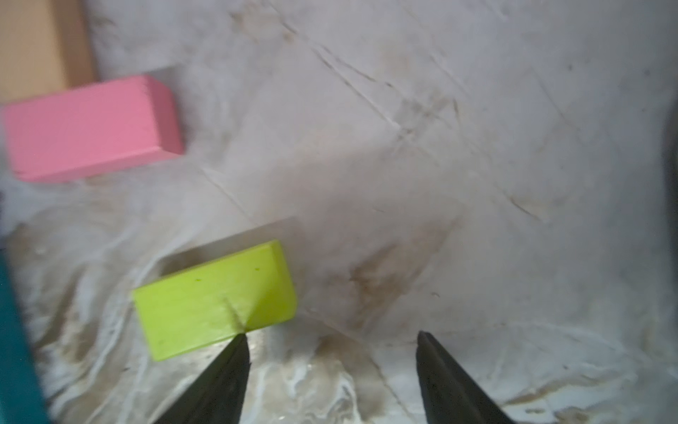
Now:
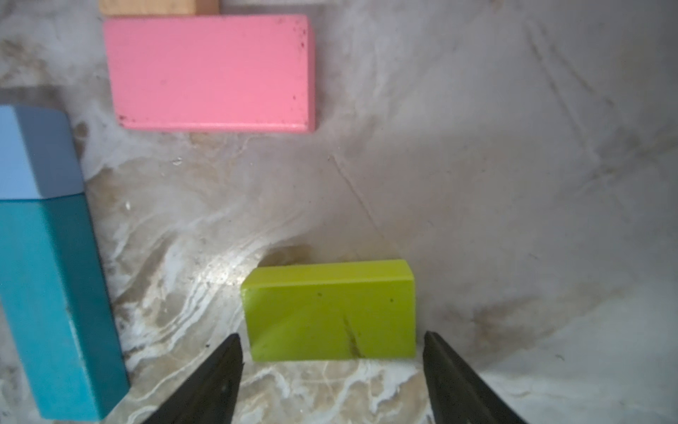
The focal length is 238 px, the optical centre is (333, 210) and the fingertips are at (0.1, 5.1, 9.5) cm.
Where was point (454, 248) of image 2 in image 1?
[316, 219]
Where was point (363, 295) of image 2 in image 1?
[234, 270]
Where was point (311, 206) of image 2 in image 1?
[194, 213]
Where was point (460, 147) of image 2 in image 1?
[296, 140]
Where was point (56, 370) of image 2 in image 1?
out of view
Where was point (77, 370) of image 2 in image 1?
out of view
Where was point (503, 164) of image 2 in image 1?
[331, 145]
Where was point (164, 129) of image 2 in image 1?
[58, 177]
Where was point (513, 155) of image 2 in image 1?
[336, 137]
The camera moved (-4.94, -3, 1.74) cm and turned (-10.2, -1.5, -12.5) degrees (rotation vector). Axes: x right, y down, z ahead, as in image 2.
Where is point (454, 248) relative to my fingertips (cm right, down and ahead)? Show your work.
In image 1: (316, 219)
Lens distortion: small
Corrected for the turn = (316, 219) rotated by (10.2, 1.5, 12.5) degrees = (325, 173)
Shift in x = 325 - 454 = -129 px
Pixels from centre = 325 - 333 = -8 px
Depth = (focal length * move right - pixels from centre * move ahead) / shift = (238 * (-4.94) - (-8) * 1.74) / (-129) = (-1175.72 - (-13.92)) / (-129) = -1161.8 / (-129) = 9.0 cm
Right of the camera = (x - centre x) * depth / focal length = (454 - 333) * 9.0 / 238 = 4.6 cm
Down from the camera = (y - centre y) * depth / focal length = (248 - 210) * 9.0 / 238 = 1.4 cm
From the fingertips = (right, down, depth) - fingertips = (4.6, 1.4, 9.0) - (0.1, 5.1, 9.5) = (4.5, -3.7, -0.5) cm
Would closing now pinch that exact spot? no
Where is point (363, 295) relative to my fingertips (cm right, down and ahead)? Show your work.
In image 1: (234, 270)
Lens distortion: small
Corrected for the turn = (234, 270) rotated by (10.2, 1.5, 12.5) degrees = (237, 205)
Shift in x = 237 - 363 = -126 px
Pixels from centre = 237 - 333 = -96 px
Depth = (focal length * move right - pixels from centre * move ahead) / shift = (238 * (-4.94) - (-96) * 1.74) / (-126) = (-1175.72 - (-167.04)) / (-126) = -1008.68 / (-126) = 8.0 cm
Right of the camera ~ 1.0 cm
Down from the camera ~ 2.7 cm
From the fingertips = (right, down, depth) - fingertips = (1.0, 2.7, 8.0) - (0.1, 5.1, 9.5) = (0.9, -2.4, -1.5) cm
Would closing now pinch that exact spot? no
